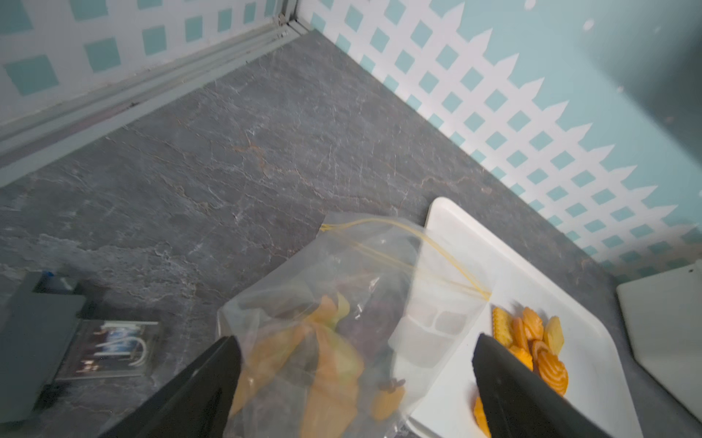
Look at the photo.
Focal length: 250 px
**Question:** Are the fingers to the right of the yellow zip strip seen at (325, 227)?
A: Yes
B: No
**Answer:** A

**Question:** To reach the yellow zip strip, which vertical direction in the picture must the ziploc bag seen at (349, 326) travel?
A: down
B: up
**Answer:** B

